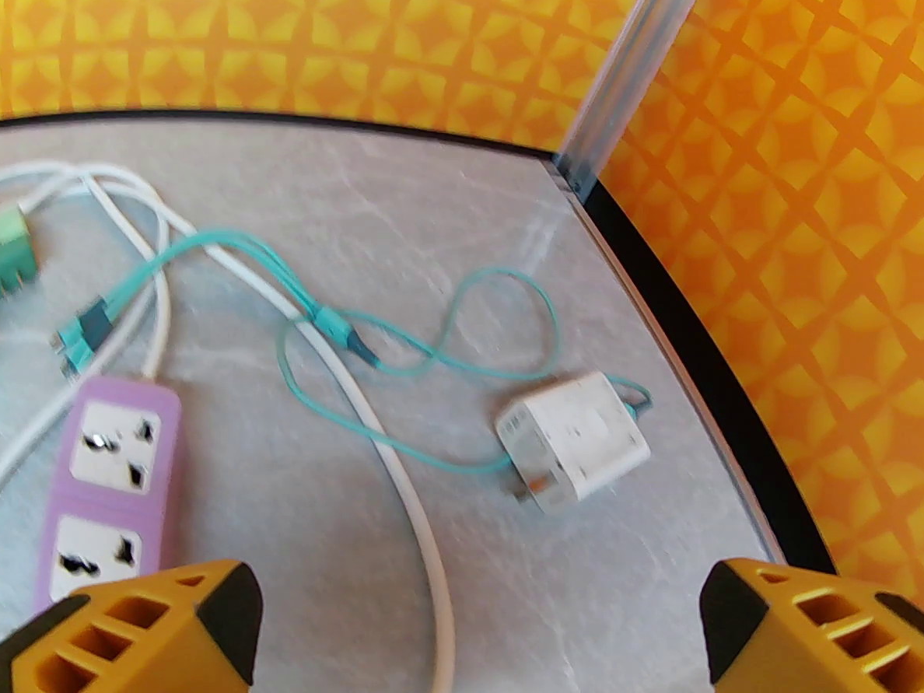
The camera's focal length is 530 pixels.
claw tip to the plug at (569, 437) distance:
14.4 cm
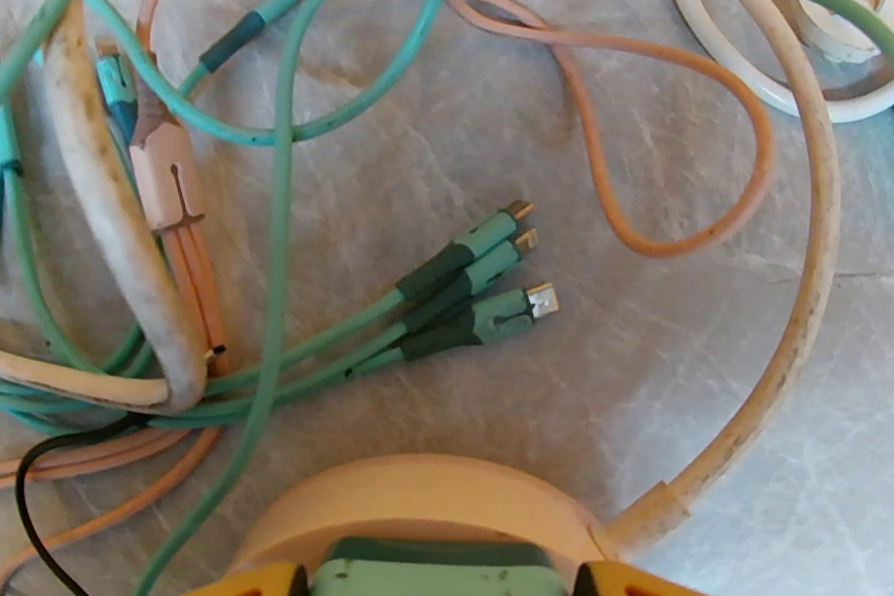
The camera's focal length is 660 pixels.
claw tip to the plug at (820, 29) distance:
16.3 cm
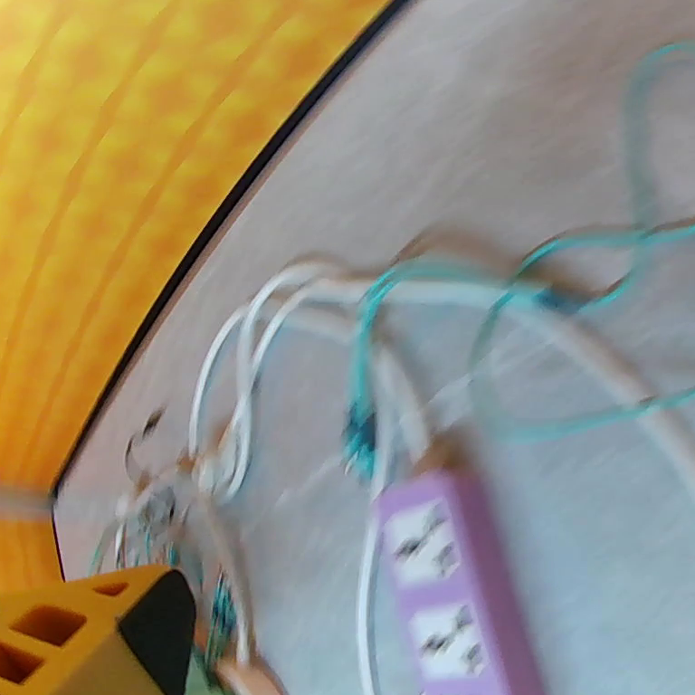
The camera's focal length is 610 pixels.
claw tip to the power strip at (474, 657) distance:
18.0 cm
